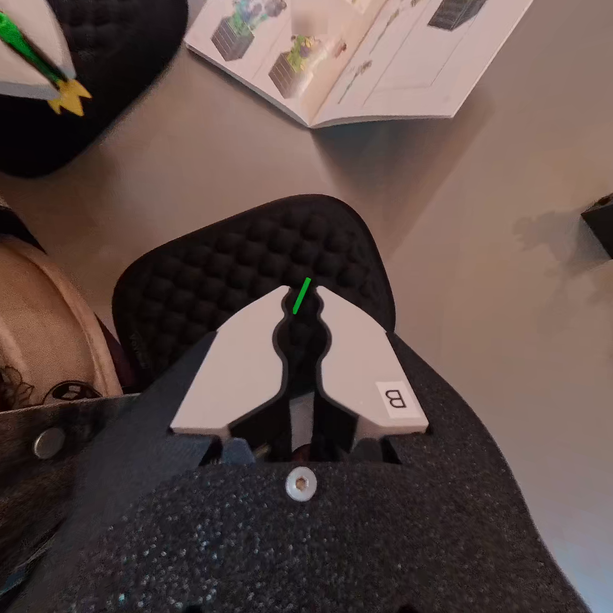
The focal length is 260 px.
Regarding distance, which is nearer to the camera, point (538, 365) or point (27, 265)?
point (538, 365)

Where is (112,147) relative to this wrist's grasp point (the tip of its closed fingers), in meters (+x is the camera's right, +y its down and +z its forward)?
(-0.135, -0.104, 0.038)

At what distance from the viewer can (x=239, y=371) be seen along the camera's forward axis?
7.9cm

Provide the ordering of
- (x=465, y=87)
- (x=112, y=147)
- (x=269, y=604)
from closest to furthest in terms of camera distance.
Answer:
(x=269, y=604) → (x=465, y=87) → (x=112, y=147)

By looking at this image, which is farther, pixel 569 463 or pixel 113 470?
pixel 569 463

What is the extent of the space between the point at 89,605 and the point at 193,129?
0.222 meters

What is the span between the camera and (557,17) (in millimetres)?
159

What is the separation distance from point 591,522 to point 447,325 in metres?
0.168

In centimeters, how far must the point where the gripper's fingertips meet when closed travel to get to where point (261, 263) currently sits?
3.7

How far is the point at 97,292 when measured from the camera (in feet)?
0.622

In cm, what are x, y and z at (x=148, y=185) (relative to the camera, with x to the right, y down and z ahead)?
(-11.2, -8.6, 18.2)

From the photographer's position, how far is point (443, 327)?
17.5 centimetres

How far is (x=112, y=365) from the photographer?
0.771 feet

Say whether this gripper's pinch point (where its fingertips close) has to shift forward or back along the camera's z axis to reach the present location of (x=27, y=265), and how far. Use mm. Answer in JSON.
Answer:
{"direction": "forward", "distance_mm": 74}

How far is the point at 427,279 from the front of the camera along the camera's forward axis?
174mm

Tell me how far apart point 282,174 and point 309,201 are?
0.036 meters

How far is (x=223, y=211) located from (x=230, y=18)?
0.403ft

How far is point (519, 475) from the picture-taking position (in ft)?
0.583

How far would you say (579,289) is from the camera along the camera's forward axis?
16.8 cm

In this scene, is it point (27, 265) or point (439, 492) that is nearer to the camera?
point (439, 492)

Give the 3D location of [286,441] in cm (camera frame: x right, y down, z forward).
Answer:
(-1.4, 9.5, 18.2)

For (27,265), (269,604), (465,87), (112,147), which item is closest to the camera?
(269,604)

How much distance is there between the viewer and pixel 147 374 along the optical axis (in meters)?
0.171

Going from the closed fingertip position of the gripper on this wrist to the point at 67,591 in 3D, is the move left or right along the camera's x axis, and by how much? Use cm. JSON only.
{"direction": "left", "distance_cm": 3.3}

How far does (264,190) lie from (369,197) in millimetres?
72

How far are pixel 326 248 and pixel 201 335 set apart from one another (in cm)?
9.8

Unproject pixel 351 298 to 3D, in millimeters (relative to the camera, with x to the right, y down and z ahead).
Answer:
(28, -5, 160)
